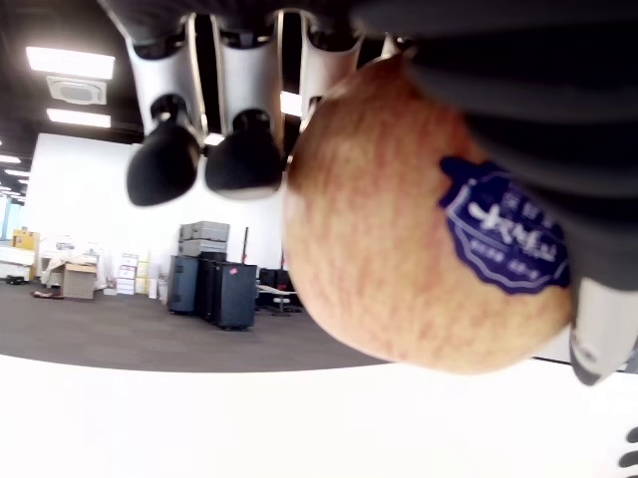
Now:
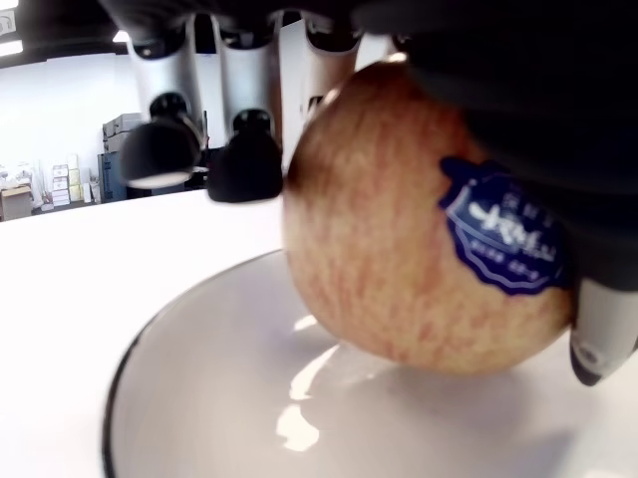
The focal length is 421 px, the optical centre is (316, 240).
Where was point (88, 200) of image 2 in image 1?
[153, 296]
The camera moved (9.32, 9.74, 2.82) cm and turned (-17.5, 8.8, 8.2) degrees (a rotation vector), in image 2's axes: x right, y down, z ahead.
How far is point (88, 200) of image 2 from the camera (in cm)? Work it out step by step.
In image 1: (153, 296)
Lens distortion: too large to triangulate
Estimated depth ≈ 517.9 cm
